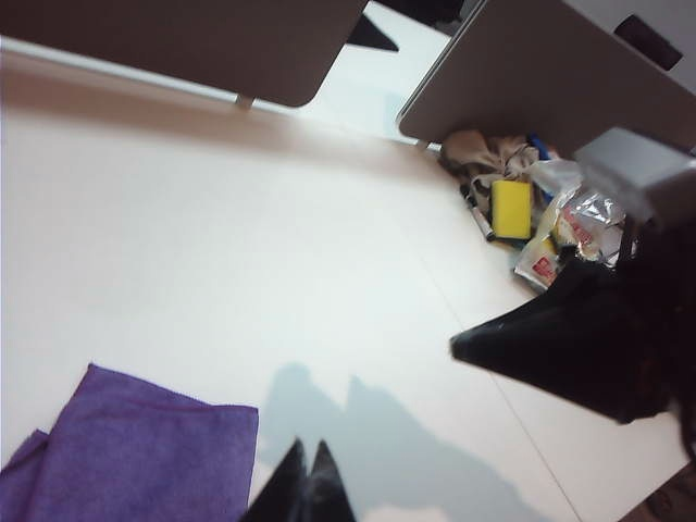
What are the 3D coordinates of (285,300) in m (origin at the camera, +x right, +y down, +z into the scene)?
(-0.079, 0.042, 0.540)

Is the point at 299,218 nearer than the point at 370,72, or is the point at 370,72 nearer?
the point at 299,218

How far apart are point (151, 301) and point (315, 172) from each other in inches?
14.05

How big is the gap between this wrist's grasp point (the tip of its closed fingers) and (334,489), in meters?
0.014

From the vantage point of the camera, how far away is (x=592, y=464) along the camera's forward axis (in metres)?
0.639

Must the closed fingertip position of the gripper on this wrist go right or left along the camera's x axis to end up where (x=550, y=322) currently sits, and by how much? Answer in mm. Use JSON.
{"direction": "right", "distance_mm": 104}

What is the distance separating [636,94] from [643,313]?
1.093m

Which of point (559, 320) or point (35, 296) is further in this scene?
point (35, 296)

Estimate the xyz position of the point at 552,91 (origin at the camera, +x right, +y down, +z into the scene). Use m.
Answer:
(0.391, -0.341, 0.993)

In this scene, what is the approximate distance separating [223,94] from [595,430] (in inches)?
28.37

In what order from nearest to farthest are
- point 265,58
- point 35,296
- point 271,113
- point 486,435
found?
point 35,296
point 486,435
point 265,58
point 271,113

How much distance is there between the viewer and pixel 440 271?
74.7 cm

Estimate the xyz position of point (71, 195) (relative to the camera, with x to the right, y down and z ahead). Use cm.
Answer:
(-27.6, -6.5, 47.9)

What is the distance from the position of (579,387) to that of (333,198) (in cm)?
52.3

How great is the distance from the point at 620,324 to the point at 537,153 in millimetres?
829

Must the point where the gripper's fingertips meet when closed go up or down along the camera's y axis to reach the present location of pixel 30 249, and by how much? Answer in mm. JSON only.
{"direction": "up", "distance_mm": 49}

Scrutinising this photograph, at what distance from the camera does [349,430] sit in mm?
477

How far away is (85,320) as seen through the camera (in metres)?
0.408

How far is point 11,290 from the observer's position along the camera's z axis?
0.391m

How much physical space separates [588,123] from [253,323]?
957mm

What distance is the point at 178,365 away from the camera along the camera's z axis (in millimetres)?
426

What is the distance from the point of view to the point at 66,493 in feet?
1.031

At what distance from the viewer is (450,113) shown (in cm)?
94.3

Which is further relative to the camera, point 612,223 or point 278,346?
point 612,223

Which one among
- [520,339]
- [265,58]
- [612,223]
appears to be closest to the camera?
[520,339]

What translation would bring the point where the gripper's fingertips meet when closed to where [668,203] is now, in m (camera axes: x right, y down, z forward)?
(0.138, -0.062, 0.110)

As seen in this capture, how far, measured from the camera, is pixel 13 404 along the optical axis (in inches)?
13.48
